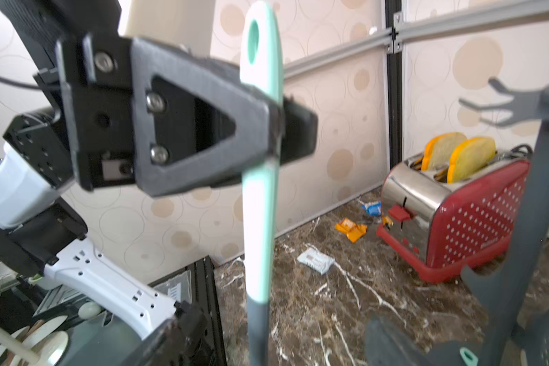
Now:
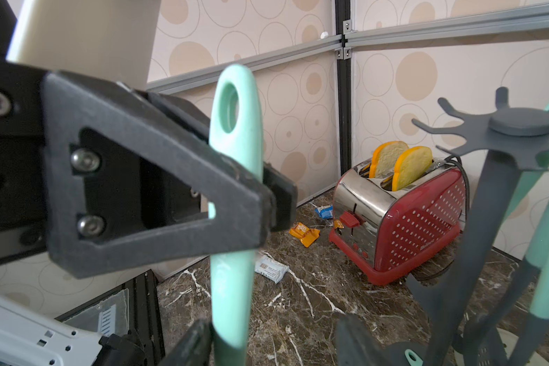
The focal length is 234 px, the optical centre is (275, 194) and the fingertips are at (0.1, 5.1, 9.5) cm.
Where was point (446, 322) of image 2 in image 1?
[503, 310]
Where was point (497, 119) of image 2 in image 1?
out of view
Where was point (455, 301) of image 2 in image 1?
[513, 287]
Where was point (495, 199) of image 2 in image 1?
out of view
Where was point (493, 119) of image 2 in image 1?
[546, 92]
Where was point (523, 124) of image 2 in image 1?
out of view
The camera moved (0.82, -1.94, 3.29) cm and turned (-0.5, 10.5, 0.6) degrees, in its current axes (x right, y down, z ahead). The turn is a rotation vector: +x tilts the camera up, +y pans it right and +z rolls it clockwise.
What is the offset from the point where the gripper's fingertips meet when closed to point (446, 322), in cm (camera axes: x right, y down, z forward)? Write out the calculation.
Match in image 1: (503, 310)
Lens distortion: small
Corrected for the turn = (503, 310) rotated by (0.5, -10.5, -0.6) degrees = (432, 290)
Shift in y = 290 - 322 = -32 px
Pixels from centre = 290 - 194 = 96 px
Depth = (focal length × move down - pixels from centre × move ahead) / shift = (234 × (-1.94) - 96 × 3.29) / (-32) = (-453.96 - 315.84) / (-32) = -769.8 / (-32) = 24.1 cm
Right of the camera ≈ 17.7 cm
Down from the camera ≈ 12.3 cm
Offset = (right, down, depth) - fingertips = (17.7, 12.3, 24.1) - (0.1, 5.1, 9.5) = (17.6, 7.2, 14.6) cm
Between the fingers? no
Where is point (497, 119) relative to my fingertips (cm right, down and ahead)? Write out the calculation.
Match in image 1: out of view, so can't triangulate
Depth ≈ 13.4 cm
Right of the camera ≈ 12.8 cm
Down from the camera ≈ -4.0 cm
Offset = (right, down, depth) - fingertips = (12.8, -4.0, 13.4) - (0.1, 5.1, 9.5) = (12.7, -9.1, 3.9) cm
Between the fingers? no
